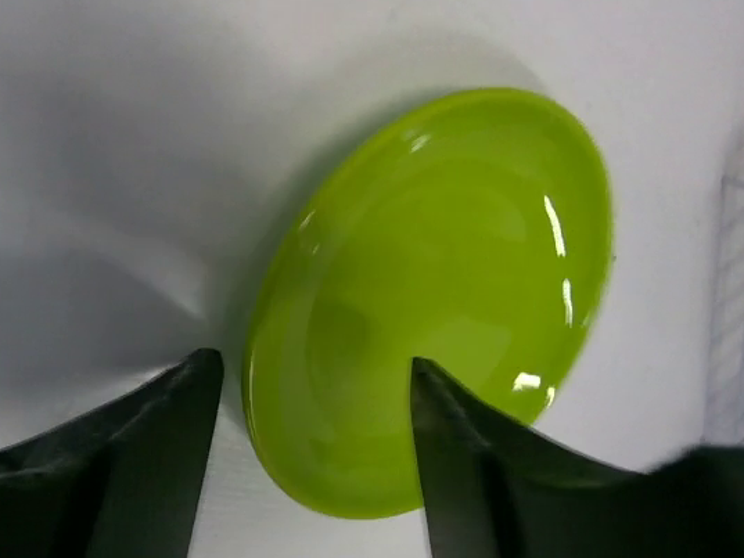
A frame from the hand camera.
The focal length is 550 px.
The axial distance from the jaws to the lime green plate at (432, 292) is 3.7 centimetres.
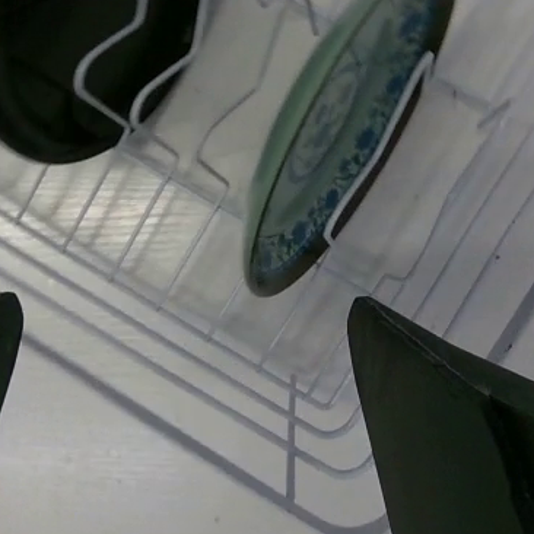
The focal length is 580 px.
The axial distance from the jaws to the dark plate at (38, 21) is 13.0 centimetres.
